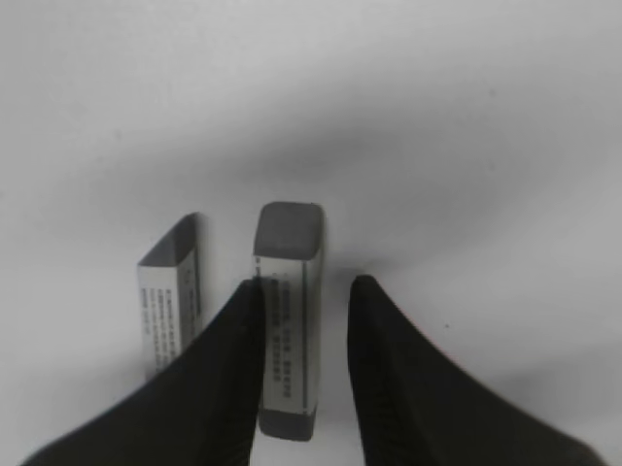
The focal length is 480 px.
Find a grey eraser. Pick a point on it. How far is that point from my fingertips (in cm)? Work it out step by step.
Where the fingertips would meet: pixel (308, 314), depth ≈ 12.1 cm
Grey eraser: pixel (289, 321), depth ≈ 12.1 cm
Forward = object depth - fingertip depth = 12.1 - 12.1 = 0.0 cm
Right of the fingertips ≈ -0.5 cm
Down from the fingertips ≈ 0.2 cm
Distance = √(forward² + right² + down²) = √(0.0² + (-0.5)² + 0.2²) = 0.5 cm
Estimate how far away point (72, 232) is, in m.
0.13
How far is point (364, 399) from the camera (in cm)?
10.1
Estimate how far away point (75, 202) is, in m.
0.12
